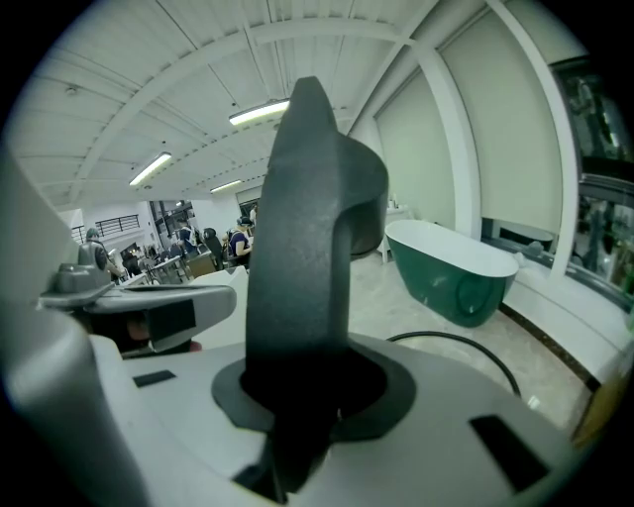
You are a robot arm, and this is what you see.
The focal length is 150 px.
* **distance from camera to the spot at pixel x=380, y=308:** 132.9cm.
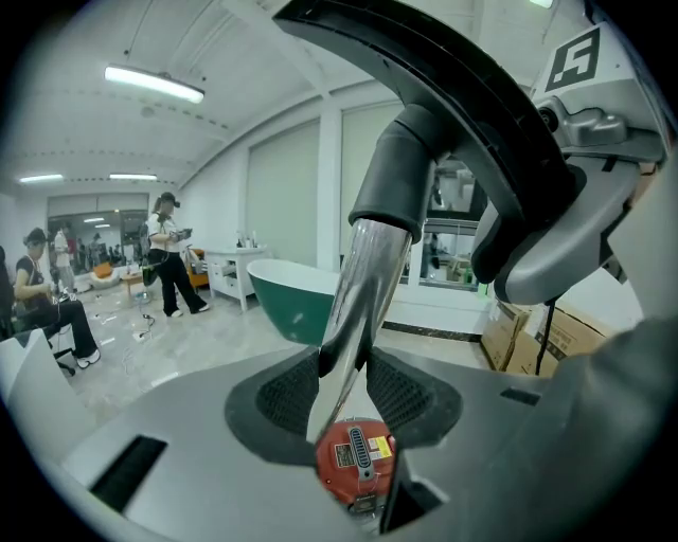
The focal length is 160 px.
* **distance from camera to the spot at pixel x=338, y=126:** 153.9cm.
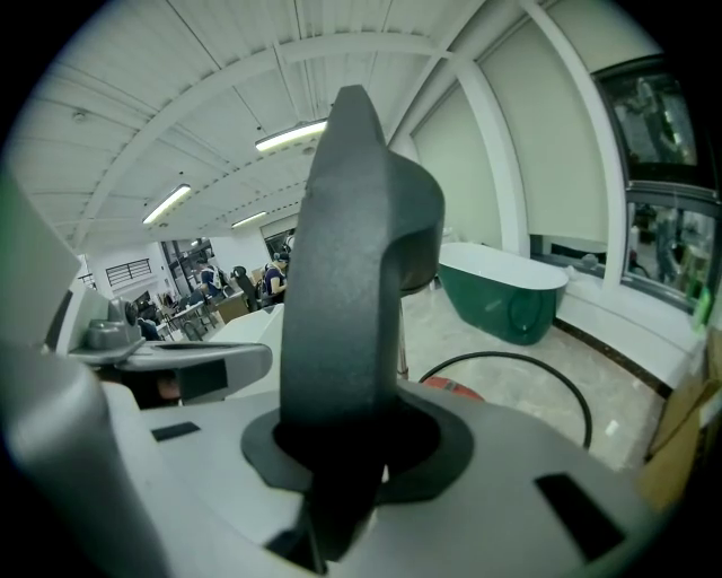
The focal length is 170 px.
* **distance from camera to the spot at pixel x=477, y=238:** 191.1cm.
